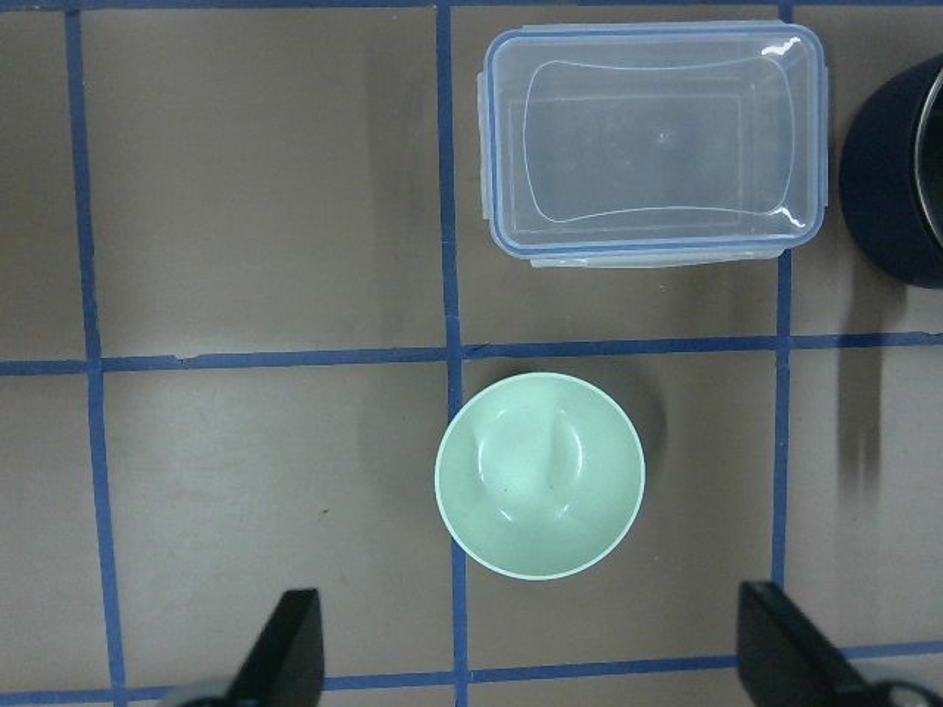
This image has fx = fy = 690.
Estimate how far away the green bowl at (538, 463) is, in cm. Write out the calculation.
Real span ≈ 13.2 cm
Edge pixels: (435, 476), (644, 476)
Span in the image = 644 - 435 = 209 px
Distance from the camera = focal length × real span / span in the image = 690 × 13.2 / 209 = 43.6 cm
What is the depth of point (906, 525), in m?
0.51
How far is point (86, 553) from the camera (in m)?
0.47
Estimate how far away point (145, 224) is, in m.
0.46
